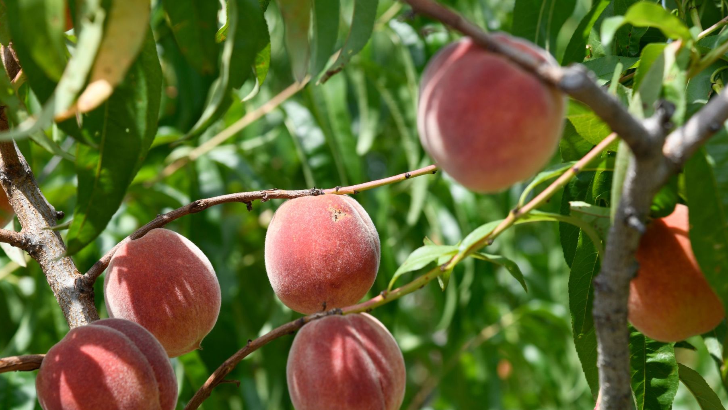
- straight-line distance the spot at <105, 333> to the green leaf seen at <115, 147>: 10.3cm
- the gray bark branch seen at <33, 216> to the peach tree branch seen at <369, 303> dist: 21.5cm
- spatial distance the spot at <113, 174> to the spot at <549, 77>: 22.5cm
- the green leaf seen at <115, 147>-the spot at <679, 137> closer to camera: The spot at <679, 137>
